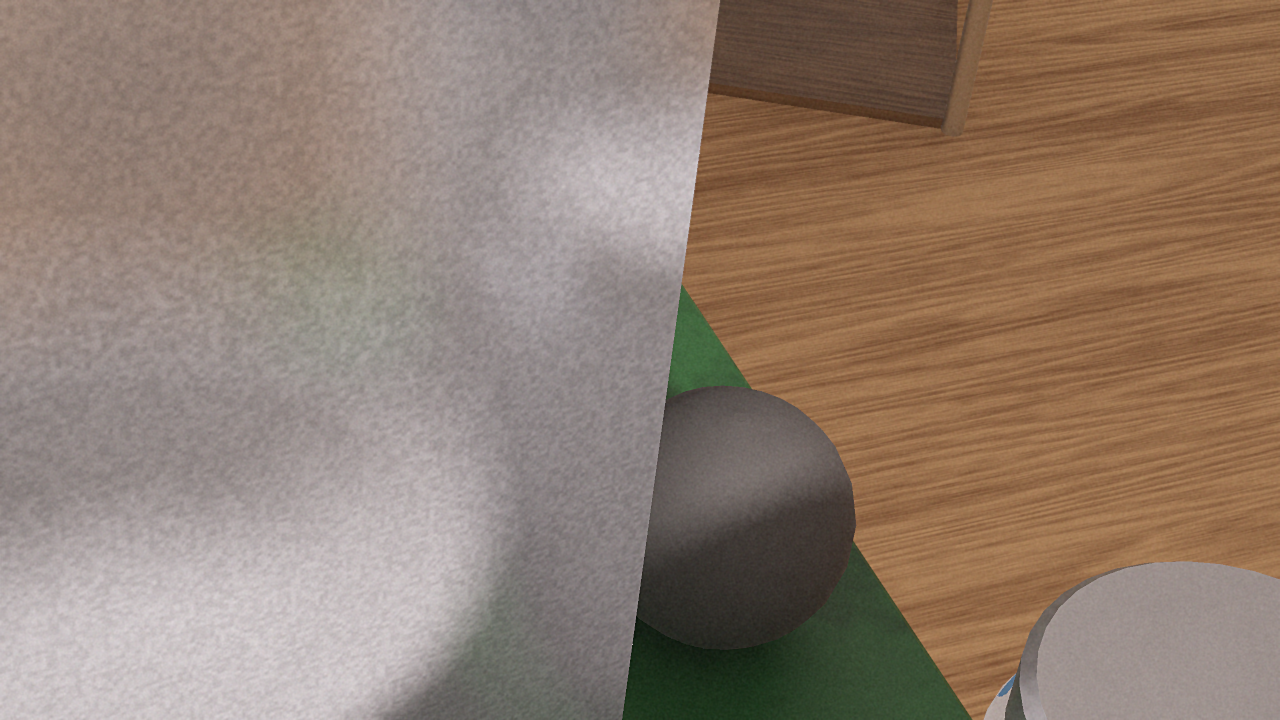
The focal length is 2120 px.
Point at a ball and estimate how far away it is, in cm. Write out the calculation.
Pixel: (742, 520)
Edge pixels: (735, 648), (770, 394)
Span in pixels = √((770 - 735)² + (648 - 394)²) = 256 px
True span ≈ 5.2 cm
Depth = focal length × true span / span in pixels = 2120 × 5.2 / 256 = 43.1 cm
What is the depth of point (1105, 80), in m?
2.083
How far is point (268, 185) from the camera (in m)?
0.246
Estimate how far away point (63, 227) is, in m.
0.235
